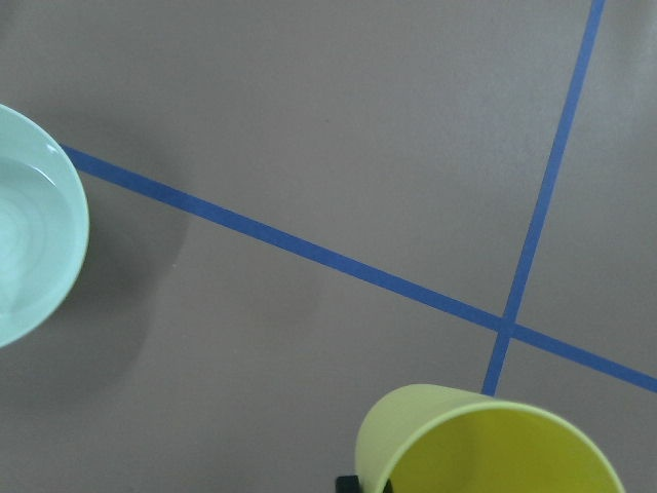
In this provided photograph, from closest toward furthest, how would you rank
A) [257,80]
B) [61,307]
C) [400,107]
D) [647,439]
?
[61,307], [257,80], [400,107], [647,439]

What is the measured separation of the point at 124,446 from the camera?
25.8cm

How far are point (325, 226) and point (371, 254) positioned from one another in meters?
0.034

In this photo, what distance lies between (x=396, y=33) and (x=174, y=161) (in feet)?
0.547

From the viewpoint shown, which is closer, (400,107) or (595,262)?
(400,107)

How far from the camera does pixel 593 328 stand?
0.333 meters

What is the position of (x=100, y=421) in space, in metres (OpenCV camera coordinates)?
(-0.123, 0.092, 0.256)

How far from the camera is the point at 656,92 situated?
1.183ft

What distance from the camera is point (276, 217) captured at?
0.940 feet

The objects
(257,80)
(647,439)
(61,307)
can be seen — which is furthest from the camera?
(647,439)

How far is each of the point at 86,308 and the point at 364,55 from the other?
22.5cm

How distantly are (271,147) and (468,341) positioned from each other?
0.577ft

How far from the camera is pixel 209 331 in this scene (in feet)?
0.894

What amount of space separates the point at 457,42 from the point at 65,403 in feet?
1.069

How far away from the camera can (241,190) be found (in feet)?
0.927

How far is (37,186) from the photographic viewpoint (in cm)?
25.4

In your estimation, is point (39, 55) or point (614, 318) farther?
point (614, 318)

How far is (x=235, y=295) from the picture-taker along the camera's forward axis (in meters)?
0.277

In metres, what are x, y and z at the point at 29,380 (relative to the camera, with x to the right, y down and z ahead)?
(-0.157, 0.069, 0.249)

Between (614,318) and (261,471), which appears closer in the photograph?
(261,471)

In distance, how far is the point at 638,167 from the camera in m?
0.352

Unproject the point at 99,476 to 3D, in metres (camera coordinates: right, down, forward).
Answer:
(-0.123, 0.121, 0.254)

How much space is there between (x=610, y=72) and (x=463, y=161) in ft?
0.468
